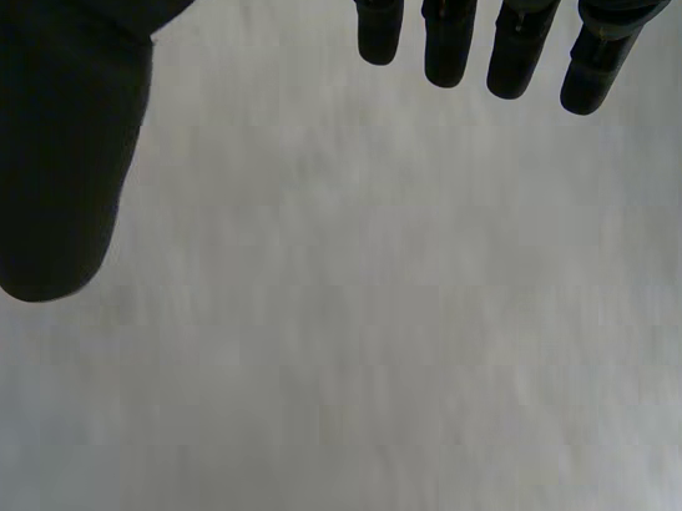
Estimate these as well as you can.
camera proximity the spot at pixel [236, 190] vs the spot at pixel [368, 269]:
spot at pixel [236, 190]
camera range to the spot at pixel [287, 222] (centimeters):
68.5
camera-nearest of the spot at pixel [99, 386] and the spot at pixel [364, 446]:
spot at pixel [99, 386]
